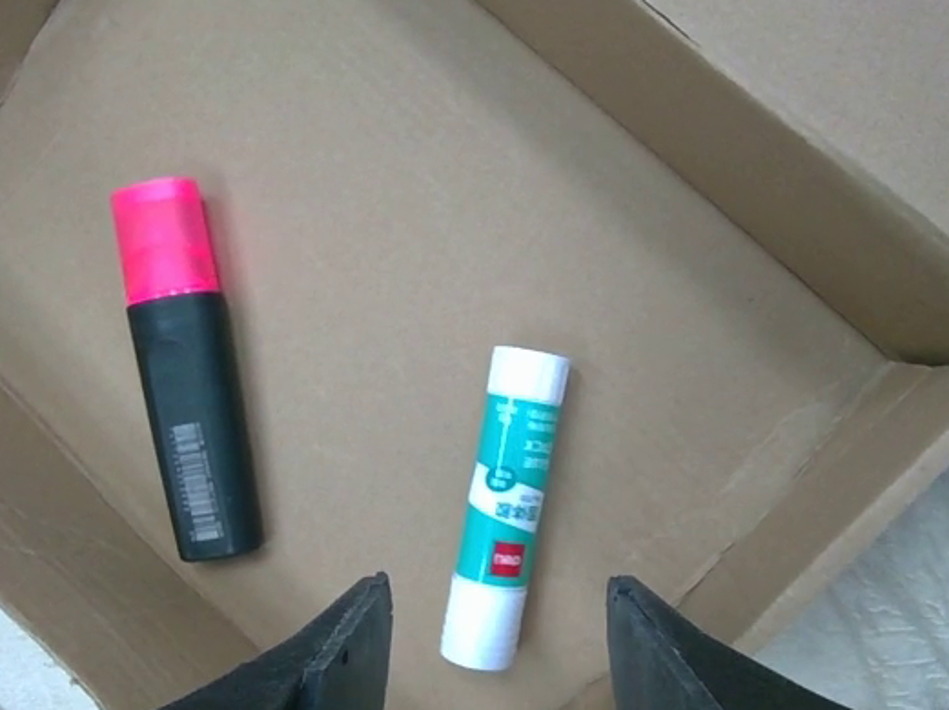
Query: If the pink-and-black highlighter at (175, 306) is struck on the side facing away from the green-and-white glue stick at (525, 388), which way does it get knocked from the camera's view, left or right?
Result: right
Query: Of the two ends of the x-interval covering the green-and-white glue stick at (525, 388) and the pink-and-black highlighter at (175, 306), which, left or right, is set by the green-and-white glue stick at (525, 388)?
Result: right
